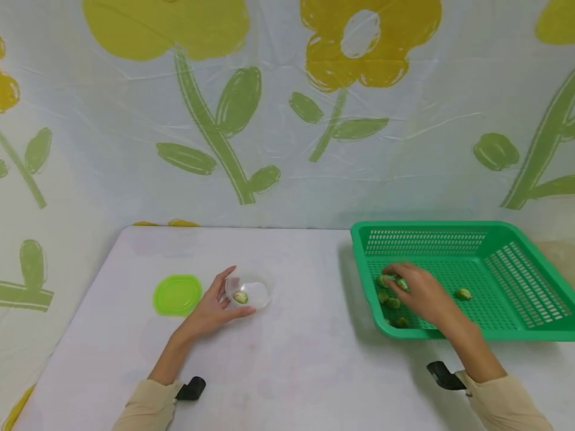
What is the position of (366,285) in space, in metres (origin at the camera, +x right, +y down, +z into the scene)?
(0.139, 0.139, 0.515)

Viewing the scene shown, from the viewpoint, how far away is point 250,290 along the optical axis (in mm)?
613

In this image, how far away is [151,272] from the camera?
62.6 centimetres

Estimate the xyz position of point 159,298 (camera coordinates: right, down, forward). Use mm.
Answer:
(-280, 203, 591)

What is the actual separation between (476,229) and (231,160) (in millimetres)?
547

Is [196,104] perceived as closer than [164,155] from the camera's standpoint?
Yes

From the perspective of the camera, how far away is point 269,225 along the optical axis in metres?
0.74

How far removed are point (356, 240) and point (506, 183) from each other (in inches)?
13.98

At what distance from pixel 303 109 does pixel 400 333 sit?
438 millimetres

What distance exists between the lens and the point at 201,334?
18.35 inches

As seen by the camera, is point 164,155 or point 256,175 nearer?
point 164,155

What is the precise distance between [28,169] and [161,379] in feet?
1.45

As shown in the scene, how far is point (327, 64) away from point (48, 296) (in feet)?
2.14

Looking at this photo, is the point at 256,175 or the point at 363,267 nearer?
the point at 363,267

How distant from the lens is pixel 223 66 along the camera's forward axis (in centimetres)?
43.1

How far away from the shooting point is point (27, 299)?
428 mm

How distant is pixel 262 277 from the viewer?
63.4cm

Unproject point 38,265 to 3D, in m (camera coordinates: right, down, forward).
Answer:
(-0.427, 0.096, 0.442)

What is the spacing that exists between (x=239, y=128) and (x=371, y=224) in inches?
13.66

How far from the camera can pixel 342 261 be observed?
0.68 meters

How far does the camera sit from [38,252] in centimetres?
44.5
